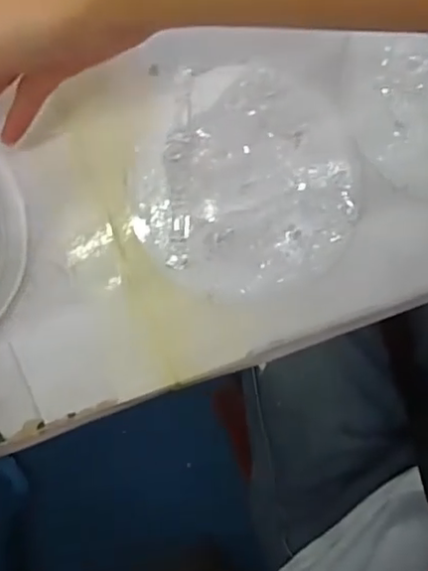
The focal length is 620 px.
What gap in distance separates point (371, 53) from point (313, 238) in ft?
0.345

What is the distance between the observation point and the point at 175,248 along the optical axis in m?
0.368

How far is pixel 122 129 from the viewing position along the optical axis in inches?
14.18

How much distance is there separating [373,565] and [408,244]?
11.23 inches

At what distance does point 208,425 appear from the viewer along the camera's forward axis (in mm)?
986

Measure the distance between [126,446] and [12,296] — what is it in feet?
2.238

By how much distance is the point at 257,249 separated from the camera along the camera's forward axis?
360 millimetres

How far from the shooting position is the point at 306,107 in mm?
354

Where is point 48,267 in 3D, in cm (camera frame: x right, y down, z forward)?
(-9.9, -1.0, 37.6)

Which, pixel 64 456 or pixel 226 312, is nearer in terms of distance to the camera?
pixel 226 312

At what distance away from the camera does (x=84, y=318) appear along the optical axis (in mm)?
380

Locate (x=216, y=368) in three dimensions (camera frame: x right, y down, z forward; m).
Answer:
(0.002, 0.051, 0.379)

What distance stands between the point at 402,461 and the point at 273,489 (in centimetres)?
12.1

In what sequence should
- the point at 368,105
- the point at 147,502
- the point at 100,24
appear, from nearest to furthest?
the point at 100,24
the point at 368,105
the point at 147,502

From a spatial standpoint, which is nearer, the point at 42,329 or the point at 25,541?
the point at 42,329

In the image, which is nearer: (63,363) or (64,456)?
(63,363)

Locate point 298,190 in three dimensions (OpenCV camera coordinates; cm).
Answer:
(4.7, -5.3, 35.2)

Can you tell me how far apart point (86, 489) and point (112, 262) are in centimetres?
74.2

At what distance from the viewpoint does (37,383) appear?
384 mm

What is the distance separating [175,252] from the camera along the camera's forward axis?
1.207ft

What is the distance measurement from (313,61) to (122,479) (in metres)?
0.807

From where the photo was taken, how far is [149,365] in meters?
0.379

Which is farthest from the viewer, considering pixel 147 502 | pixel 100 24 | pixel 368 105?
pixel 147 502
